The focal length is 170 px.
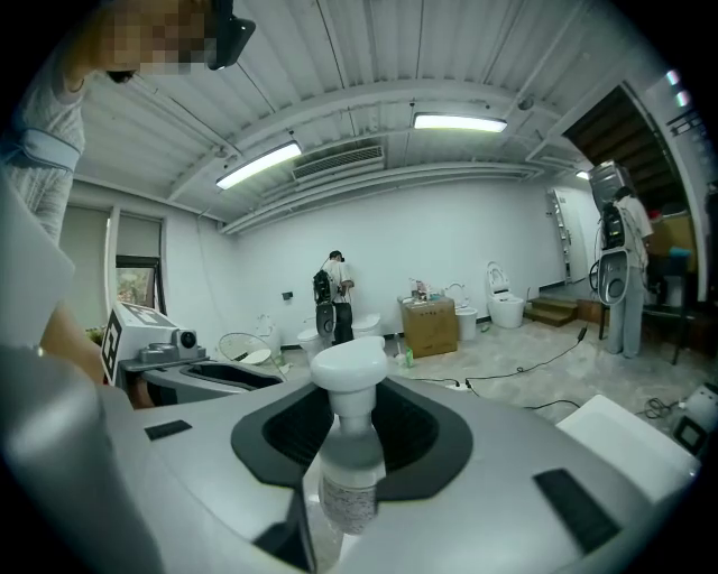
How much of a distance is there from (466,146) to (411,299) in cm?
260.3

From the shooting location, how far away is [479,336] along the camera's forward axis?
6.462 ft

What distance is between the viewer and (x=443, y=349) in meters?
1.82

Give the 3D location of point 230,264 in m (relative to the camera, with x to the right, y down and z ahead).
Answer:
(-2.422, -0.496, 2.816)

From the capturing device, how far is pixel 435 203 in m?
2.45

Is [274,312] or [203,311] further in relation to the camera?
[274,312]

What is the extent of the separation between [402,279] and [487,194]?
221.9 cm

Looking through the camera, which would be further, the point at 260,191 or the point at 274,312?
the point at 274,312

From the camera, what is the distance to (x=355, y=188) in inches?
92.85

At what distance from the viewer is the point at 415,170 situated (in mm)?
2074

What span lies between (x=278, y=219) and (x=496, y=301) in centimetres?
386.8

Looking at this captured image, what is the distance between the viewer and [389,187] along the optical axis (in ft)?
8.16

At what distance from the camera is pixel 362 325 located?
208.9 cm

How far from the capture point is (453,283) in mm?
2289

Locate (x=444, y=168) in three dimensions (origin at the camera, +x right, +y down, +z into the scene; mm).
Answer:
(1344, -1832, 2063)

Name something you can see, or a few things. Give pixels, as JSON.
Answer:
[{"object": "bottle", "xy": [351, 459]}]

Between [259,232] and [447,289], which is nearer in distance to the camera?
[447,289]

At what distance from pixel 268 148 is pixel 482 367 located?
3402mm
